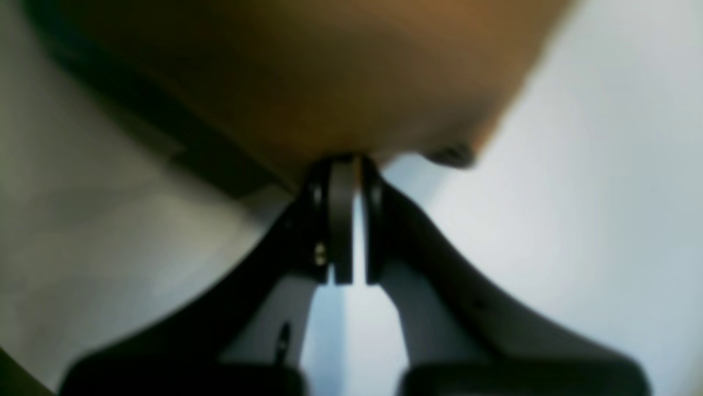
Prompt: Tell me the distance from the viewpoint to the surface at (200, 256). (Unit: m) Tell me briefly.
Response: Roughly 0.131 meters.

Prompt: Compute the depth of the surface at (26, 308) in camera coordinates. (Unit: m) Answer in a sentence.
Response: I'd say 0.114 meters.

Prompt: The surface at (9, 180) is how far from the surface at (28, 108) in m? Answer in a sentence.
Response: It's about 0.027 meters.

